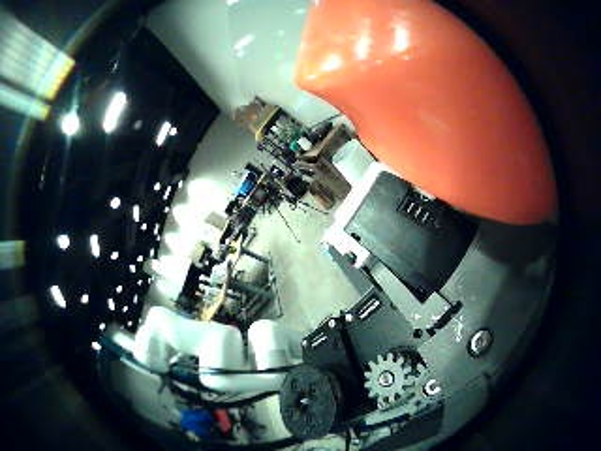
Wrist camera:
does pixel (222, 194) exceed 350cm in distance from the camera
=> Yes.
